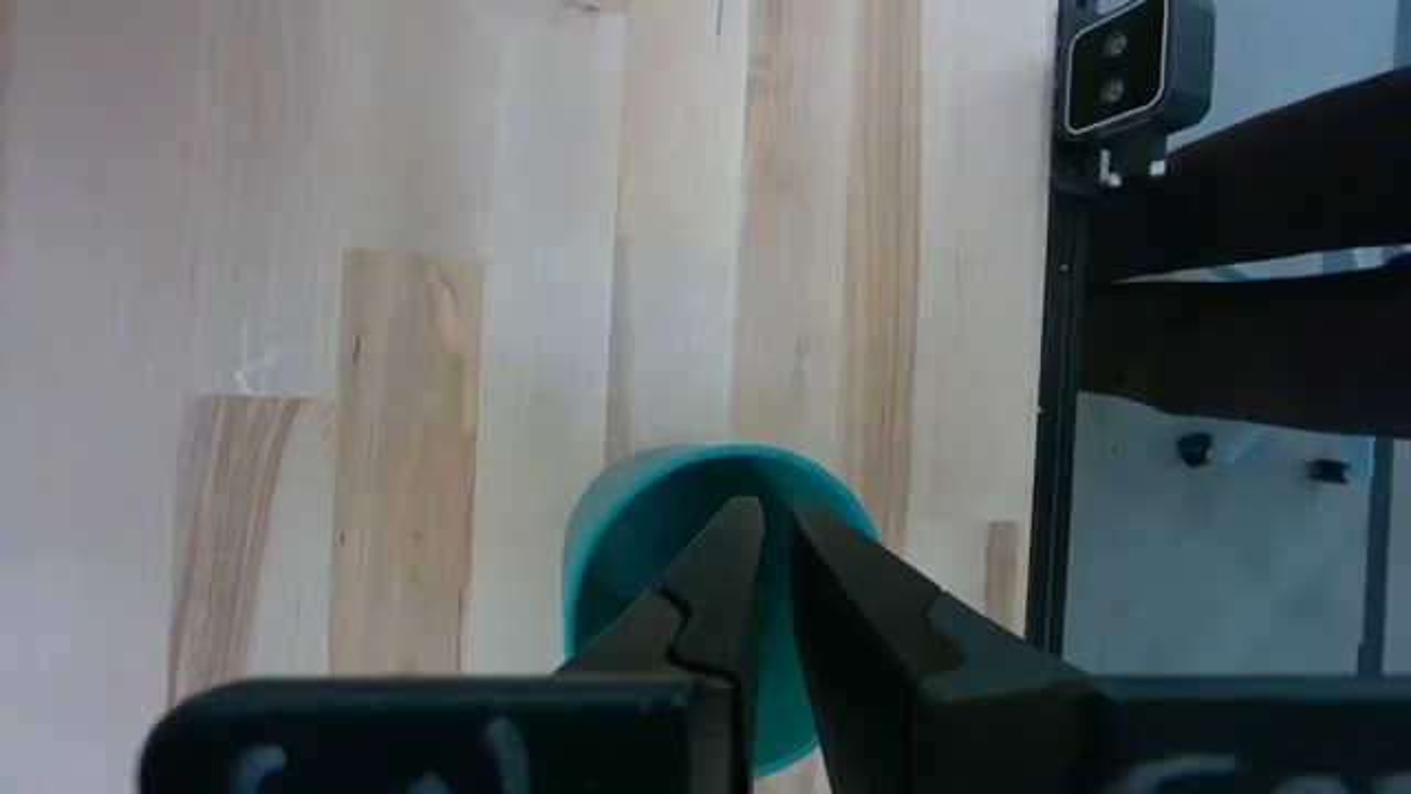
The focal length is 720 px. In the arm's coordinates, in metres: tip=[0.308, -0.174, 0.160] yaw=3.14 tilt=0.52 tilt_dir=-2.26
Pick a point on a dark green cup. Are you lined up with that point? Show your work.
Dark green cup: at (785, 684)
Spot straight below the gripper: (601, 476)
Gap right in the picture ≈ 0.033 m
Gap up in the picture ≈ -0.050 m
Picture right, in the arm's axes = (cos(yaw), sin(yaw)) = (cos(3.14), sin(3.14)) = (-1.000, 0.002)
Picture up, in the arm's axes = (-sin(yaw), cos(yaw)) = (-0.002, -1.000)
Move = gap right × picture right + gap up × picture up = 0.033 × (-1.000, 0.002) + (-0.050) × (-0.002, -1.000) = (-0.033, 0.050) m
New position = tip + move = (0.308, -0.174) + (-0.033, 0.050) = (0.275, -0.124) m
Distance to move = √((-0.033)² + 0.050²) = 0.060 m
Lined up (within 0.02 m)? 0.060 ≥ 0.02, so no
